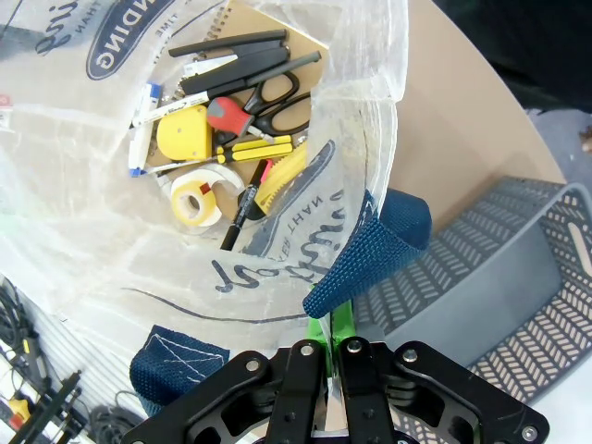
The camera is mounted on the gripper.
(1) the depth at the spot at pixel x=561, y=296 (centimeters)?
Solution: 37.3 cm
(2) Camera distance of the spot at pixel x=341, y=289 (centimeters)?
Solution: 11.8 cm
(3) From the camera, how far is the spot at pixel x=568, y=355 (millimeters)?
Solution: 296 mm
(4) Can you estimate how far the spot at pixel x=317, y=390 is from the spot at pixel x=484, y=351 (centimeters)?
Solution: 44.5 cm
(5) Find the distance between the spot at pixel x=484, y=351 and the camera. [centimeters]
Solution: 41.8 cm
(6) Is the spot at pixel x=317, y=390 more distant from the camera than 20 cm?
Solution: no
